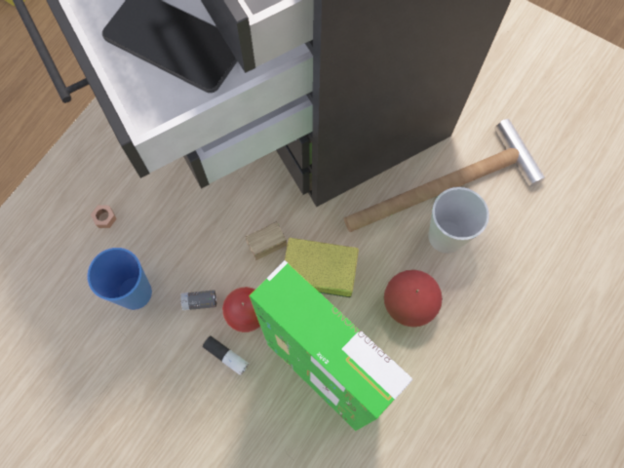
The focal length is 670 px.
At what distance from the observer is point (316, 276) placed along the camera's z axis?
97.1 cm

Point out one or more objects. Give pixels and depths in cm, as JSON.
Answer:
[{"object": "sponge", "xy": [324, 265], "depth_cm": 97.6}, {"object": "cup", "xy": [457, 218], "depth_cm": 101.8}, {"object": "hammer", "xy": [457, 178], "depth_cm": 103.4}, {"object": "battery", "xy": [198, 299], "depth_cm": 97.1}]

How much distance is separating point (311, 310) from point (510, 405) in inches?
16.79

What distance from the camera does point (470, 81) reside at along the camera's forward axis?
918mm

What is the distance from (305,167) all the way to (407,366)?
321mm

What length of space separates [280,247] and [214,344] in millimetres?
177

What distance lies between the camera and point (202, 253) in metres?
1.02

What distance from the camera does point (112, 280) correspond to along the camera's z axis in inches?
38.07

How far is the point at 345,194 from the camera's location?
3.451 ft

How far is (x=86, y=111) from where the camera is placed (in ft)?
3.60

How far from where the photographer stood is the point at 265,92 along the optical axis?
27.75 inches

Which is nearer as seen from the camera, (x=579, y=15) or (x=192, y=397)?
(x=192, y=397)

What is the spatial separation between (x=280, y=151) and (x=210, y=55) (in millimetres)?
288

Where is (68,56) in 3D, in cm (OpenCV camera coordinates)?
(-73.3, -53.7, 196.8)

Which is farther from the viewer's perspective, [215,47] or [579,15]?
[579,15]

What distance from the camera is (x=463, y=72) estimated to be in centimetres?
87.8

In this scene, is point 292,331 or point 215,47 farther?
point 215,47

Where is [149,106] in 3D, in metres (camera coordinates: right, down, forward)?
(-0.185, -0.145, 0.747)
